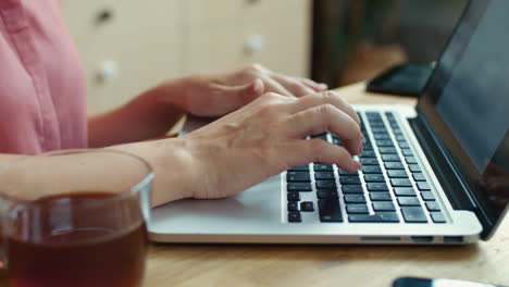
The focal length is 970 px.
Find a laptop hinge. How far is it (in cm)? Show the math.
Pixel: (443, 167)
Opposite edges: (414, 119), (478, 215)
Size in pixels = sqrt((478 - 414)^2 + (215 - 119)^2) = 115 px
Real size ≈ 8.7 cm
Depth = focal length * real size / size in pixels = 970 * 8.7 / 115 = 73.4 cm
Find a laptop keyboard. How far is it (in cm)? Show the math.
Pixel: (367, 186)
Opposite edges: (287, 191), (423, 175)
Size in pixels = sqrt((423 - 287)^2 + (191 - 175)^2) = 137 px
Real size ≈ 9.9 cm
Depth = focal length * real size / size in pixels = 970 * 9.9 / 137 = 70.1 cm
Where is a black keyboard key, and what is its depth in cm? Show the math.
Pixel: (374, 217)
Opposite edges: (348, 217), (398, 217)
Size in pixels = 398 - 348 = 50 px
Real size ≈ 3.4 cm
Depth = focal length * real size / size in pixels = 970 * 3.4 / 50 = 66.0 cm
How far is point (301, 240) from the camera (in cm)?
64.5
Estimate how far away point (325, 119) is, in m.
0.709
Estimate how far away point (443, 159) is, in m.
0.755
